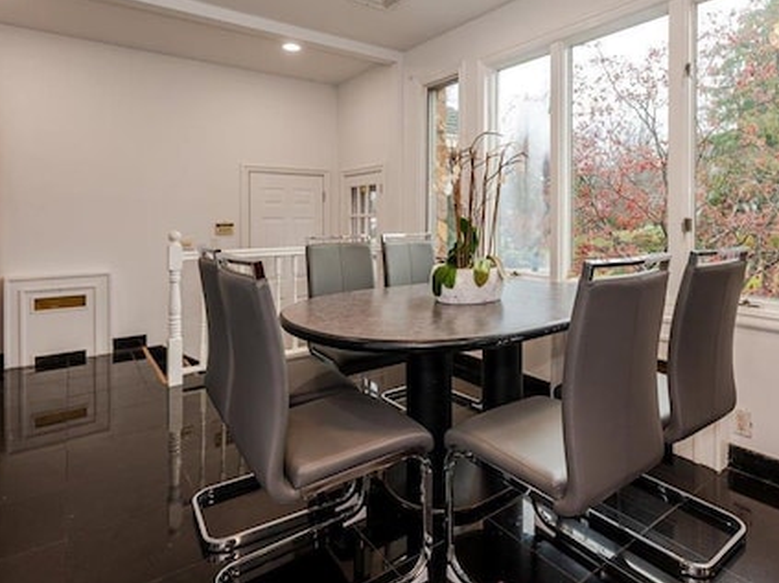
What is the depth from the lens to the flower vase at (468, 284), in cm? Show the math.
Opposite edges: (441, 288), (503, 288)
Actual span parallel to the image plane ≈ 27.9 cm
Span in pixels = 503 - 441 = 62 px
Focal length ≈ 500 px
Distance = focal length * actual span / span in pixels = 500 * 27.9 / 62 = 225.0 cm
